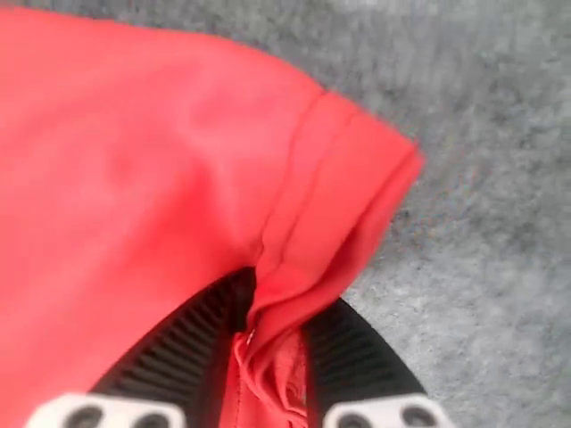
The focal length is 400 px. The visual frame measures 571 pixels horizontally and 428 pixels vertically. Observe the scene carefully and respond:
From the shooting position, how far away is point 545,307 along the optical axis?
0.129 m

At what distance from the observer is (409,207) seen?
0.115m

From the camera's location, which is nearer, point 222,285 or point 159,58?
point 159,58

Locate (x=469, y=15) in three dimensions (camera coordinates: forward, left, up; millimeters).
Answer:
(94, -41, 47)

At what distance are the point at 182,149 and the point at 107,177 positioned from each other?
2.2 cm

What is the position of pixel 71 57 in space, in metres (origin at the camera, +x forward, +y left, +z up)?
(0.100, 0.055, 0.039)

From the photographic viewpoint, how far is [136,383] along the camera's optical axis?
0.082 meters

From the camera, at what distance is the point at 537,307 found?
129 mm

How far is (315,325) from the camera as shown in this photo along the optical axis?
106 millimetres

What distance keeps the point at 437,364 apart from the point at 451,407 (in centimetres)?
2.3

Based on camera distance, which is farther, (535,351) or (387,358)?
(535,351)

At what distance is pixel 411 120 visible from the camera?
105 mm

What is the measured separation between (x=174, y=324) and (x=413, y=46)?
0.295ft

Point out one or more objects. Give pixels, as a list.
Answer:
- red shirt [179,178]

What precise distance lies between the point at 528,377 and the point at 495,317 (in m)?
0.032

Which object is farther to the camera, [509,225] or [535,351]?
[535,351]

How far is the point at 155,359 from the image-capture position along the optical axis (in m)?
0.089

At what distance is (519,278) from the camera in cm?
12.5
